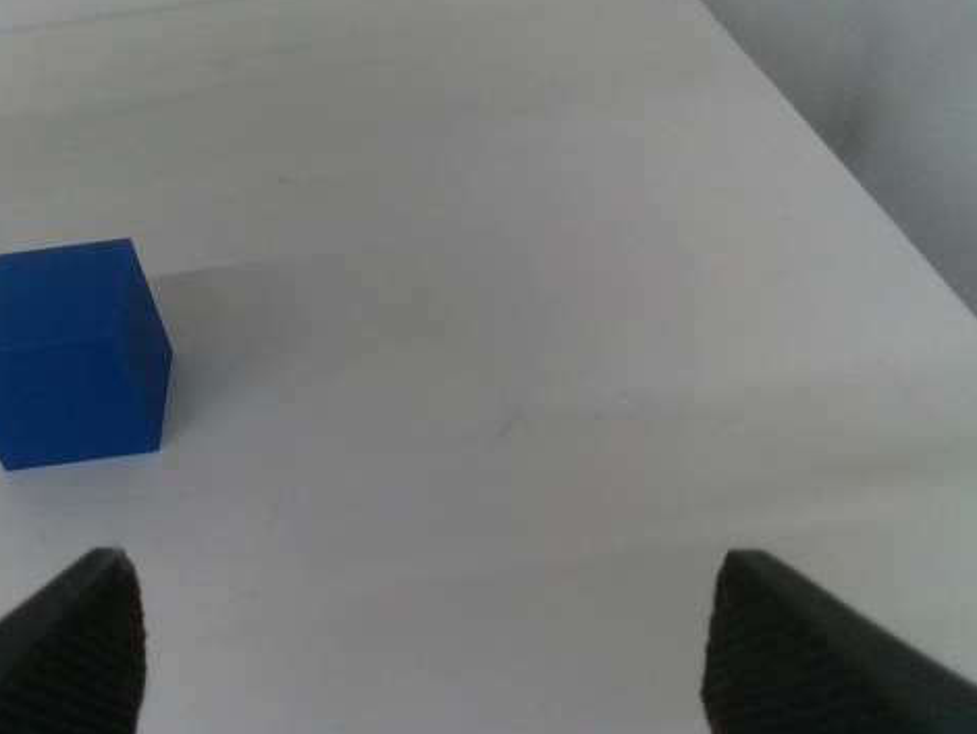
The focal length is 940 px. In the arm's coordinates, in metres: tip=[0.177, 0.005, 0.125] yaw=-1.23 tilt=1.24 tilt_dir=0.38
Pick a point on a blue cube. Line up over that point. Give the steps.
Blue cube: pixel (59, 352)
Spot straight below the gripper: below the image
Offset right in the image ≈ -0.109 m
Offset up in the image ≈ 0.142 m
Image right, in the arm's axes = (cos(yaw), sin(yaw)) = (cos(-1.23), sin(-1.23)) = (0.334, -0.942)
Image up, in the arm's axes = (-sin(yaw), cos(yaw)) = (0.942, 0.334)
Move = offset right · image right + offset up · image up = -0.109 · (0.334, -0.942) + 0.142 · (0.942, 0.334) = (0.097, 0.150) m
Goal = tip + move = (0.177, 0.005) + (0.097, 0.150) = (0.274, 0.155) m
Distance to move = √(0.097² + 0.150²) = 0.179 m
Lined up already (within 0.02 m)? 0.179 ≥ 0.02, so no
